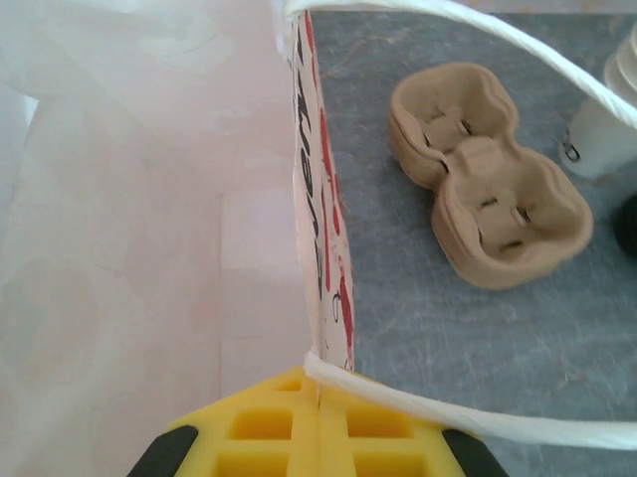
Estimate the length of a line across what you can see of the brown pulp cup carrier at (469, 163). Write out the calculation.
True size ~ 21.8 cm
Edge pixels: (409, 77), (546, 273)
Apparent size = sqrt((546 - 409)**2 + (273 - 77)**2) = 239 px
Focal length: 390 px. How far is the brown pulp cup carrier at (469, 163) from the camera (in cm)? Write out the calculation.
Distance = focal length * true size / apparent size = 390 * 21.8 / 239 = 35.6 cm
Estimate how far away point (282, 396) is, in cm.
7.4
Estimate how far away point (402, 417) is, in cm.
6.9
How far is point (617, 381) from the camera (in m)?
0.35
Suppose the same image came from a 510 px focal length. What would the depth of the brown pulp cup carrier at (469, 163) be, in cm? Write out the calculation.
Distance = focal length * true size / apparent size = 510 * 21.8 / 239 = 46.5 cm
